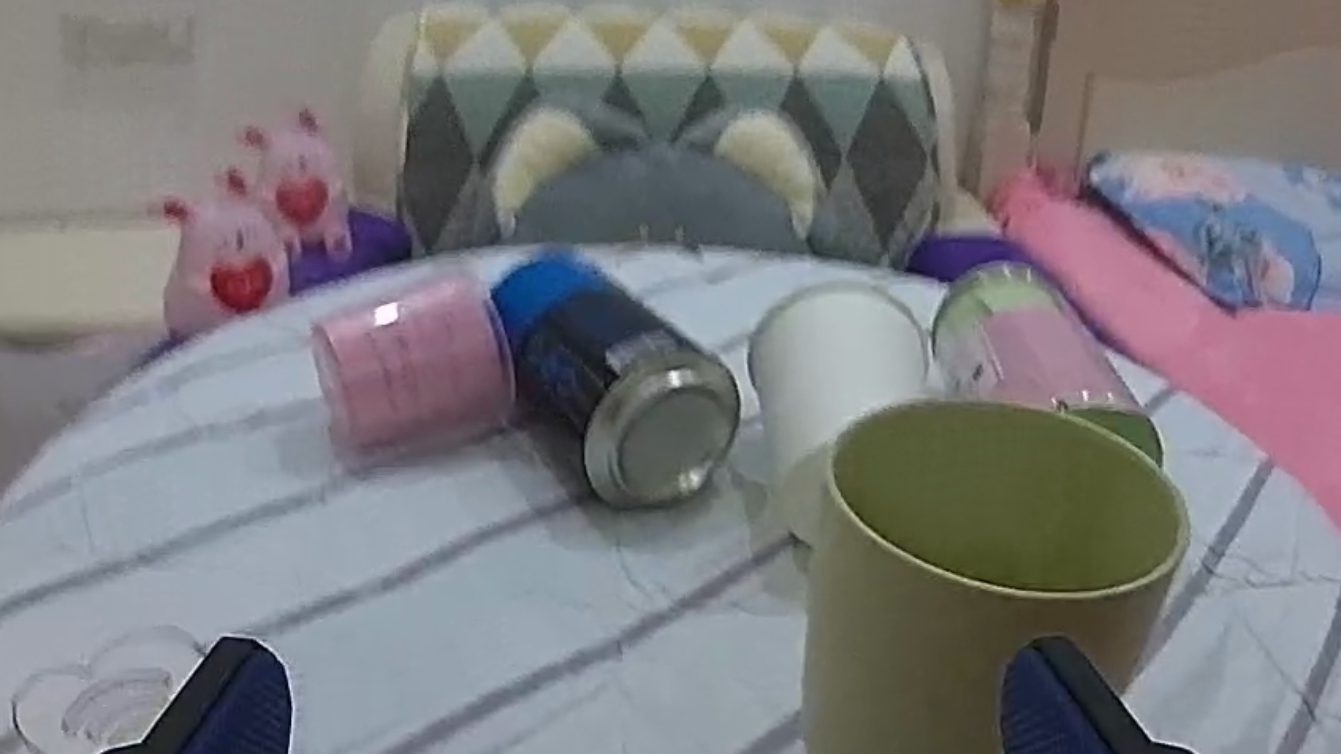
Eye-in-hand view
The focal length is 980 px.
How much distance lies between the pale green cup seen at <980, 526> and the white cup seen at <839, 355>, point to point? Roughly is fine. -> 13cm
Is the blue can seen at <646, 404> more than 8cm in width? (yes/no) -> no
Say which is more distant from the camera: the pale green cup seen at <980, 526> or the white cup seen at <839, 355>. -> the white cup
